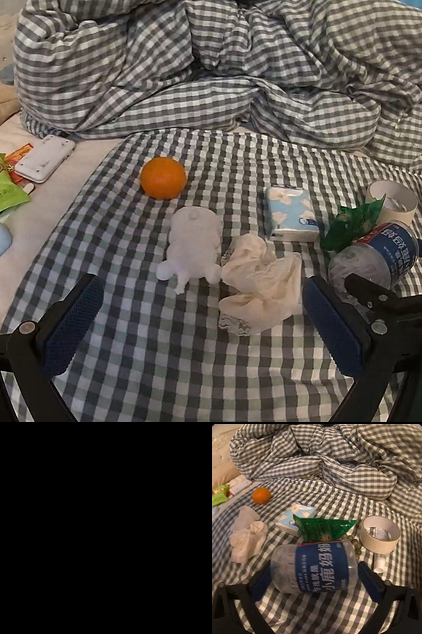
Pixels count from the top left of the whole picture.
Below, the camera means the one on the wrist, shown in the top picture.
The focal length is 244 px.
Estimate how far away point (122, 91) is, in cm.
34.0
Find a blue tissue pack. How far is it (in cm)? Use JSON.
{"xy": [290, 215], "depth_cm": 24.7}
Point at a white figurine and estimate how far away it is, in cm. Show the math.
Pixel: (194, 249)
Opposite edges: (188, 281), (189, 206)
Span in the image = √((189 − 188)² + (281 − 206)²) = 75 px
Real span ≈ 6.6 cm
Depth = focal length × real span ÷ span in the image = 244 × 6.6 ÷ 75 = 21.5 cm
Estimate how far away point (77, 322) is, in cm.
7.9
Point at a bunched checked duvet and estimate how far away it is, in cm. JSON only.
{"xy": [231, 56], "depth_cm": 34.9}
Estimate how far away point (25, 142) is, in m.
0.378
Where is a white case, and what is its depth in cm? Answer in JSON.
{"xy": [44, 158], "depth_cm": 31.7}
